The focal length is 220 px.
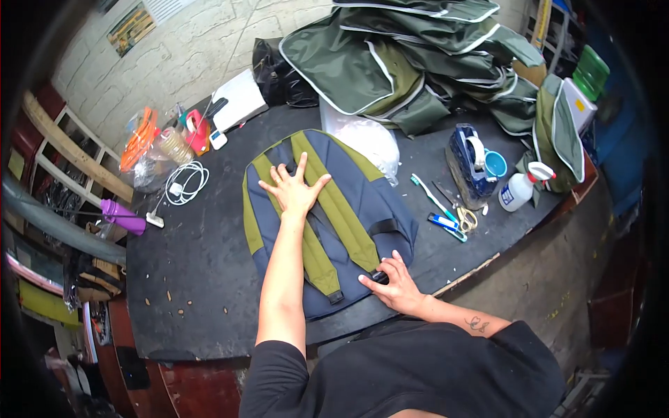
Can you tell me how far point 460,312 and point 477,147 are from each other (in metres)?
0.378

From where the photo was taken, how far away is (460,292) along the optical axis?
115.7 centimetres

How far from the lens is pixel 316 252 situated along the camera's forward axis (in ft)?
1.467

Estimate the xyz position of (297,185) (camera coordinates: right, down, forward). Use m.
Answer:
(-0.076, -0.052, 0.486)

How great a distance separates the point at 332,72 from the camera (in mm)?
582

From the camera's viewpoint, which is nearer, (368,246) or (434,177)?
(368,246)

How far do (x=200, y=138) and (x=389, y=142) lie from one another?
70.0 centimetres

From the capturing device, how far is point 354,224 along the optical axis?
462 millimetres

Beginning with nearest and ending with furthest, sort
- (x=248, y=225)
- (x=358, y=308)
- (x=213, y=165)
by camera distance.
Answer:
(x=358, y=308)
(x=248, y=225)
(x=213, y=165)

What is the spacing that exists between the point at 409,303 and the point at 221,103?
3.050 ft

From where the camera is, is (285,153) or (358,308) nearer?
(358,308)

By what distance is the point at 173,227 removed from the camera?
61.8 centimetres

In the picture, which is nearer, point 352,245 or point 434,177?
point 352,245

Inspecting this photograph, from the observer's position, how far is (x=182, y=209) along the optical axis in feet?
2.115

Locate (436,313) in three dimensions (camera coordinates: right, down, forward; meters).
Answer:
(0.215, 0.214, 0.357)

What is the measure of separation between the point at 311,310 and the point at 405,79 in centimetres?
61.8

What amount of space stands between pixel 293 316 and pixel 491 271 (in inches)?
54.44

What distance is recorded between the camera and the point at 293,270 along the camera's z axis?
0.372 m

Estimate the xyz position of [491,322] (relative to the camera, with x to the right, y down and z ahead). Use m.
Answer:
(0.306, 0.218, 0.276)

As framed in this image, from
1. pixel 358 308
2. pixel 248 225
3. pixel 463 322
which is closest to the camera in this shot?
pixel 463 322

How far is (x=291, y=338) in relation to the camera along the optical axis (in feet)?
0.885

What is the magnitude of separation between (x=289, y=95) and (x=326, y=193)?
46.3 cm

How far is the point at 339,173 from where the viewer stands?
0.504m
